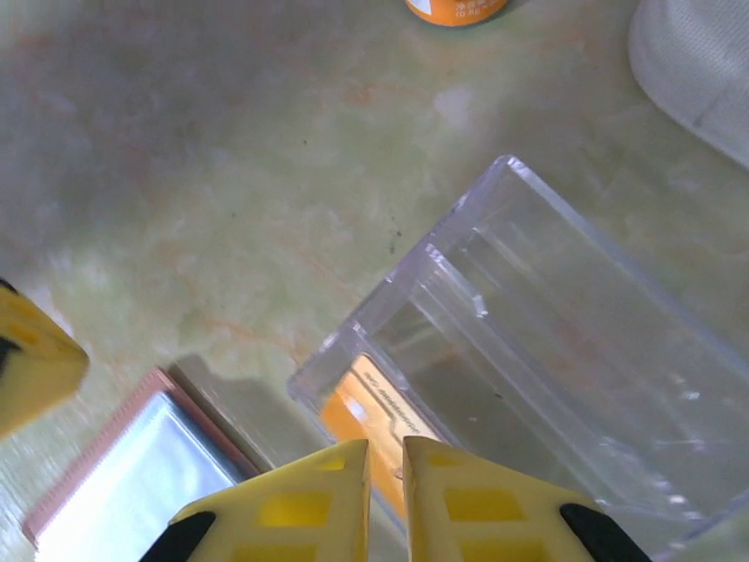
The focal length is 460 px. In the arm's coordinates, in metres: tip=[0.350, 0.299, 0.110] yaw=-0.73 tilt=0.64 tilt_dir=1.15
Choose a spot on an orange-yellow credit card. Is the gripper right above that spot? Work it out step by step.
Orange-yellow credit card: pixel (372, 410)
Going straight down, the gripper lands at: (421, 426)
Offset right in the image ≈ -0.018 m
Offset up in the image ≈ 0.004 m
Image right, in the arm's axes = (cos(yaw), sin(yaw)) = (cos(-0.73), sin(-0.73)) = (0.745, -0.667)
Image up, in the arm's axes = (-sin(yaw), cos(yaw)) = (0.667, 0.745)
Move = offset right * image right + offset up * image up = -0.018 * (0.745, -0.667) + 0.004 * (0.667, 0.745) = (-0.011, 0.015) m
Target = tip + move = (0.350, 0.299) + (-0.011, 0.015) = (0.339, 0.314) m
Length of the move = sqrt((-0.011)^2 + 0.015^2) = 0.019 m
Lined up (within 0.02 m)? 0.019 < 0.02, so yes
